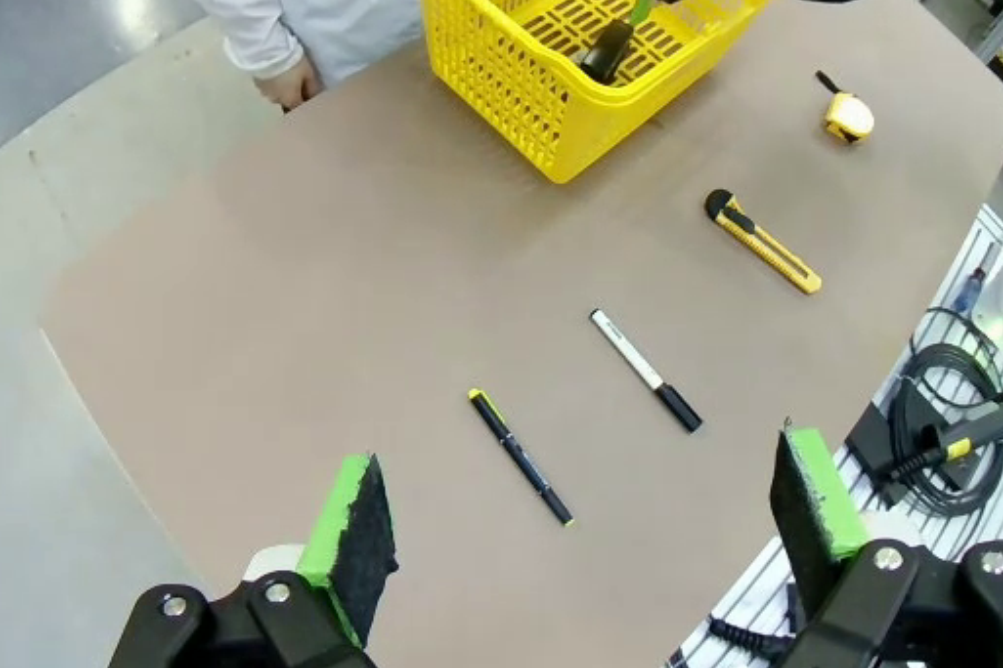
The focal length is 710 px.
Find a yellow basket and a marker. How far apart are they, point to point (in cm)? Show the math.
Yellow basket: at (526, 83), depth: about 56.0 cm
Marker: at (657, 385), depth: about 59.4 cm
Offset across the image: about 27.6 cm
Depth offset = 59.4 - 56.0 = 3.4 cm
Distance = sqrt(offset across the image^2 + depth offset^2) = sqrt(27.6^2 + 3.4^2) = 27.8 cm
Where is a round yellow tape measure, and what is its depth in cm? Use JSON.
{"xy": [849, 118], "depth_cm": 76.5}
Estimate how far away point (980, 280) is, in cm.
89.6
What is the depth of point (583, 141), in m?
0.593
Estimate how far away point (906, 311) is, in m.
0.687
